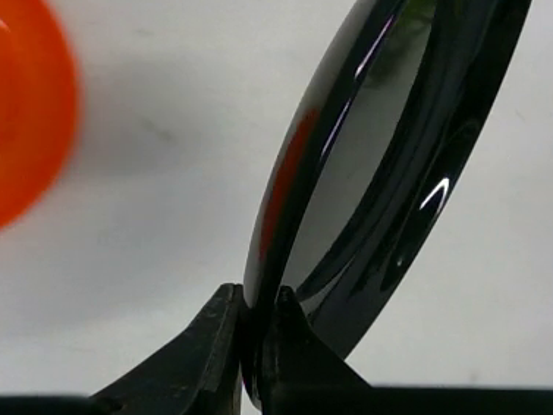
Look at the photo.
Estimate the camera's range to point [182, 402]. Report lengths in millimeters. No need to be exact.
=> 73mm
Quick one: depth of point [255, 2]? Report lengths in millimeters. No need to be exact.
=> 328mm
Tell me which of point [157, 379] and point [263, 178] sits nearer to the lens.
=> Point [157, 379]
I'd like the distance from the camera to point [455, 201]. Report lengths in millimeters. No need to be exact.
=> 398mm
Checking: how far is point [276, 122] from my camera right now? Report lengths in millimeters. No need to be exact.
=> 339mm
